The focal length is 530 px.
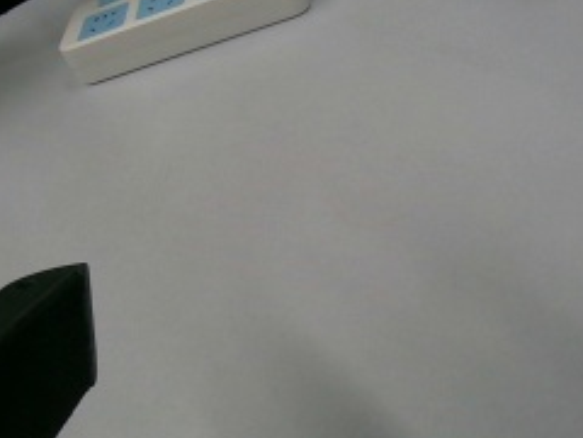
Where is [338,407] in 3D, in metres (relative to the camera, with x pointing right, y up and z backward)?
(0.015, -0.061, -0.169)

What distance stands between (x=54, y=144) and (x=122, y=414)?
0.195 metres

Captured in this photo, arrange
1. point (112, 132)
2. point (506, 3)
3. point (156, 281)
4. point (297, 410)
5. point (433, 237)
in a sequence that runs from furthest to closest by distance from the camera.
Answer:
point (112, 132), point (506, 3), point (156, 281), point (433, 237), point (297, 410)

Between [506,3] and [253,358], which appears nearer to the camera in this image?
[253,358]

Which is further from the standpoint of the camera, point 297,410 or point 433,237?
point 433,237

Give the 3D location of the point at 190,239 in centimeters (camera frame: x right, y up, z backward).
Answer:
(-4.5, -0.9, -23.7)

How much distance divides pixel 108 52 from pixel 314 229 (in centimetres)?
20.6

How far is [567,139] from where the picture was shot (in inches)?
8.21

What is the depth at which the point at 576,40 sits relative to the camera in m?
0.242

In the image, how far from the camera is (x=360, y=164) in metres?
0.235

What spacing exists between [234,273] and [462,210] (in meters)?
0.094

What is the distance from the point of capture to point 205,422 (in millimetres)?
179

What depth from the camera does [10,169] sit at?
32.1 centimetres

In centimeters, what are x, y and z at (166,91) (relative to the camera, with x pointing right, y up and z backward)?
(-7.6, 7.7, -32.2)

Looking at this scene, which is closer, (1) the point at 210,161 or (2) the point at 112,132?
(1) the point at 210,161

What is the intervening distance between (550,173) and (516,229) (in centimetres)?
2.9

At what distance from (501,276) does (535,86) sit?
0.324 ft

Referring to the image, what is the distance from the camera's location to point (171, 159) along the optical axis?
278mm

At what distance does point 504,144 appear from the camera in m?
0.216

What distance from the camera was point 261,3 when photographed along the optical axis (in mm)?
322

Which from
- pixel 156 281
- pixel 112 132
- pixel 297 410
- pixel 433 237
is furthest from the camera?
pixel 112 132

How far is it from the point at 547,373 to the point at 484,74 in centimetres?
14.5

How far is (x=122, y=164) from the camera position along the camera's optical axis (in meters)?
0.289
